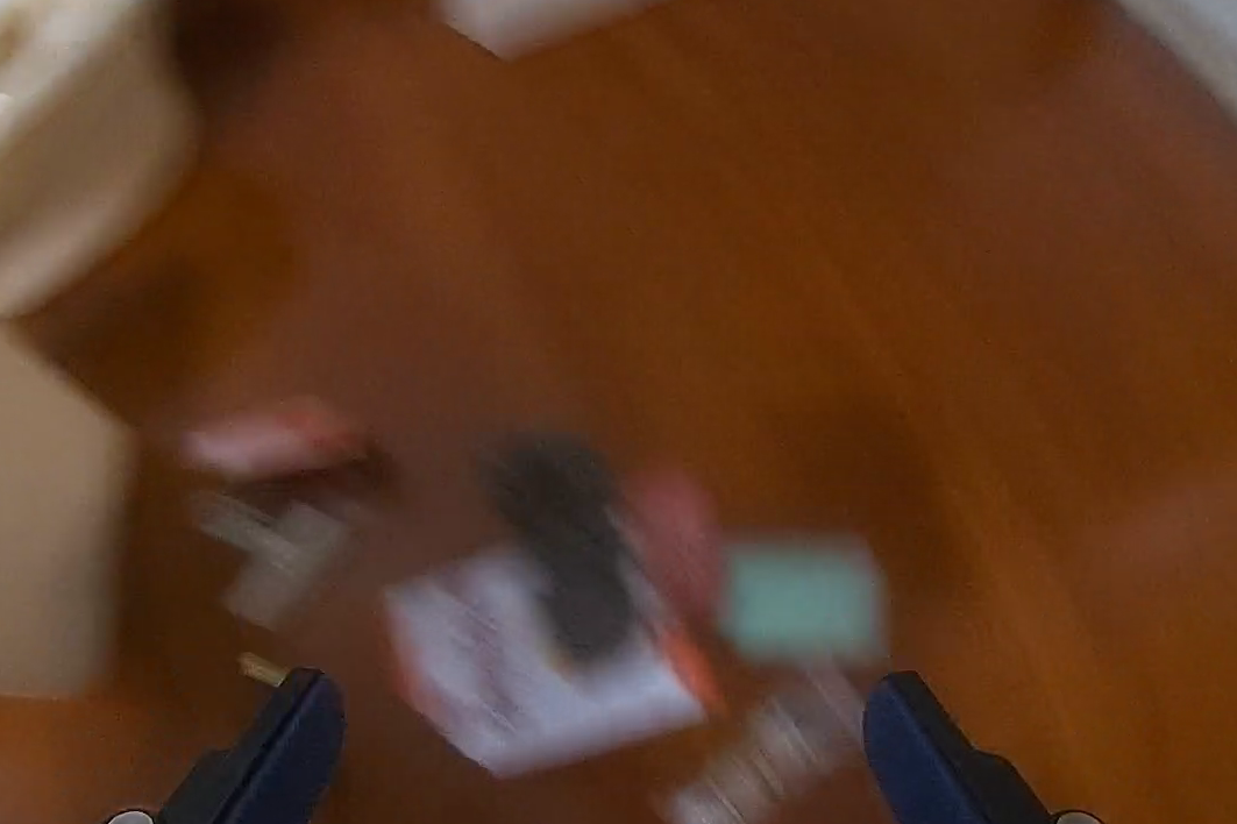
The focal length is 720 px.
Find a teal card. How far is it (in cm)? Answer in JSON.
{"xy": [802, 602], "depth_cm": 36.2}
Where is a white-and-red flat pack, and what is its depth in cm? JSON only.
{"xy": [517, 677], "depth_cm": 35.5}
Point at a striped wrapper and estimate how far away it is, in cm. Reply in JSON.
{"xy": [761, 771], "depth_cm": 33.7}
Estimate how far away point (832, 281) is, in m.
0.423
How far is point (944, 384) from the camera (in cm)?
39.7
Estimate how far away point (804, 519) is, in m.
0.377
